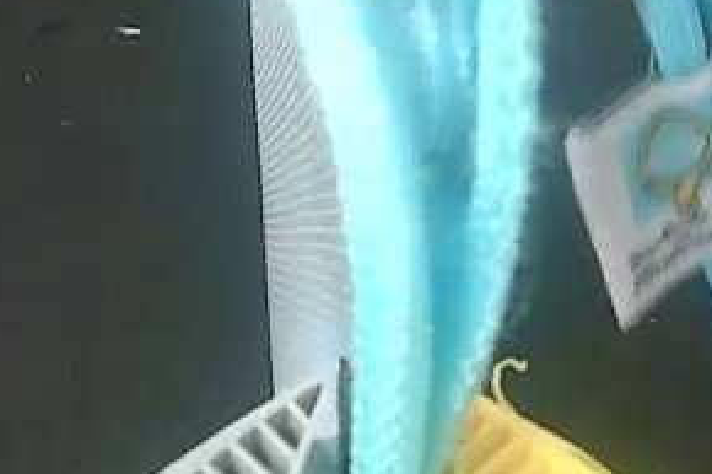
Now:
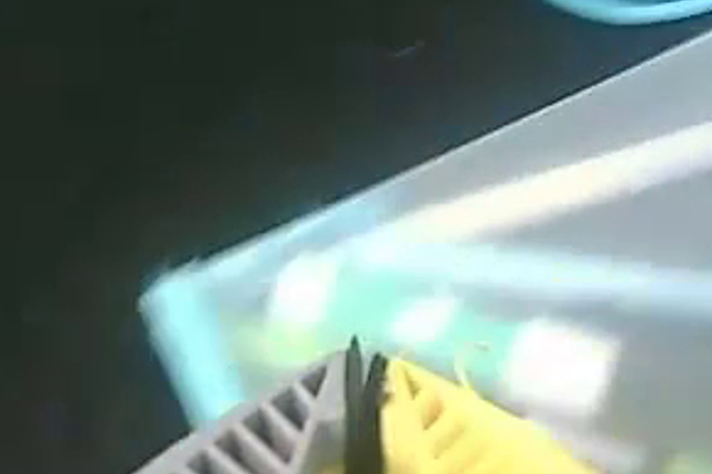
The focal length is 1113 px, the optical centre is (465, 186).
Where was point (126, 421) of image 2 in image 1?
out of view
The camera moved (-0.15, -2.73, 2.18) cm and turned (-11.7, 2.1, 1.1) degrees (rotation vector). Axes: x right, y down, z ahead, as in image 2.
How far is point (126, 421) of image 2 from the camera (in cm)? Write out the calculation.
In image 1: out of view, so can't triangulate
Depth ≈ 27.8 cm
